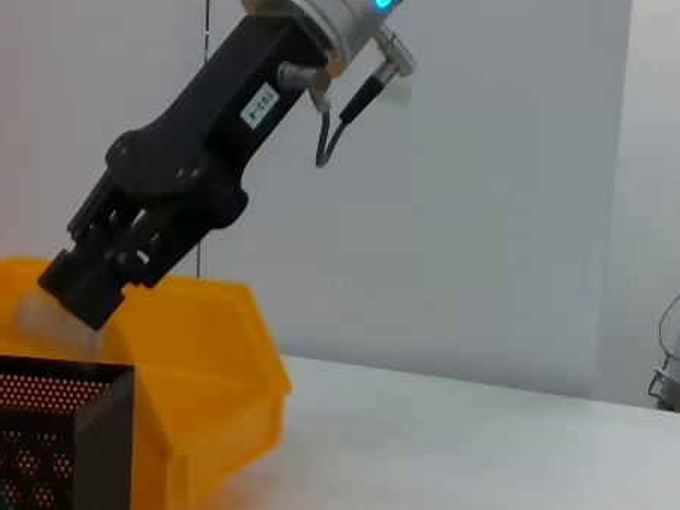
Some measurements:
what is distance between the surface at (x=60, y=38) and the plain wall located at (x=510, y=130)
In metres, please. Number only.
0.395
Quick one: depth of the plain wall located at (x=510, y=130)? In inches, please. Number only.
32.6
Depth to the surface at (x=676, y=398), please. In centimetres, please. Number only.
201.4
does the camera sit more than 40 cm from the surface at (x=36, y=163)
Yes.
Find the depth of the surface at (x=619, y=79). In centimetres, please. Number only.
80.5
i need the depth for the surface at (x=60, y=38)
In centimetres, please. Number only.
69.4
